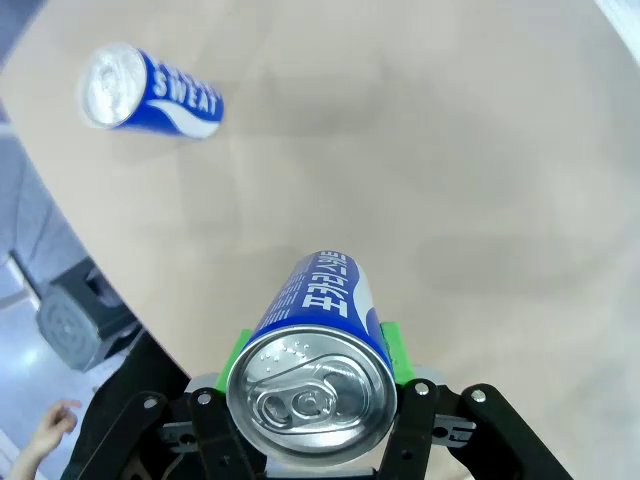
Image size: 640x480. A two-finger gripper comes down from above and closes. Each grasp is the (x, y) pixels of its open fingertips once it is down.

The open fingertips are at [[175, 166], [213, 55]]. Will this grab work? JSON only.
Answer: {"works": false, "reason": "misses"}

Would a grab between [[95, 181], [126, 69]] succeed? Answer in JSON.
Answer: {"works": false, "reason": "finger_hits_object"}

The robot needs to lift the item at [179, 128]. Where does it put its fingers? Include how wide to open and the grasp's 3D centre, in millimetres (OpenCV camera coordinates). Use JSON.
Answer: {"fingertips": [[119, 145], [155, 42]], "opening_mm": 73, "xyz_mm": [-119, -100, 202]}

